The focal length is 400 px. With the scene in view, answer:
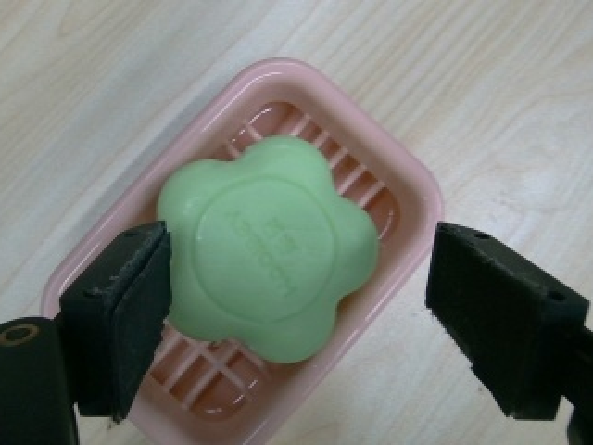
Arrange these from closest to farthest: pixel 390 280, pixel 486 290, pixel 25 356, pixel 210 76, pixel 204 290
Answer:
pixel 25 356
pixel 486 290
pixel 204 290
pixel 390 280
pixel 210 76

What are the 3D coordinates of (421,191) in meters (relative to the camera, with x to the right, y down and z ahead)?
(0.041, -0.010, 0.136)

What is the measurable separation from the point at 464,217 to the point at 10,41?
195 millimetres

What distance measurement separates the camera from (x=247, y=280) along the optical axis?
0.346 ft

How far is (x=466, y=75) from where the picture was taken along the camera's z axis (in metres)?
0.17

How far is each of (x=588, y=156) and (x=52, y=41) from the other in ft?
0.74

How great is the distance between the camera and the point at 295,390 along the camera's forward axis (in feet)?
0.41

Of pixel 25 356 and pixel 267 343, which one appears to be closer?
pixel 25 356

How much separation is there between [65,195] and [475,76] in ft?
0.57

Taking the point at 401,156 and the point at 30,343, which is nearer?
the point at 30,343

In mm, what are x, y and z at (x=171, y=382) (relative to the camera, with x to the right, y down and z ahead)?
(-43, 55, 134)

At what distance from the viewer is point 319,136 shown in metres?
0.14

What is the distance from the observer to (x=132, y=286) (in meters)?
0.07

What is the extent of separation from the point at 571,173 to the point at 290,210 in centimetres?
13.6

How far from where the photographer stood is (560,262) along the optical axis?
0.17 metres

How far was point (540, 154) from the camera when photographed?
6.89 inches

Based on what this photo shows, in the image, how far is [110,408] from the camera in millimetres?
67
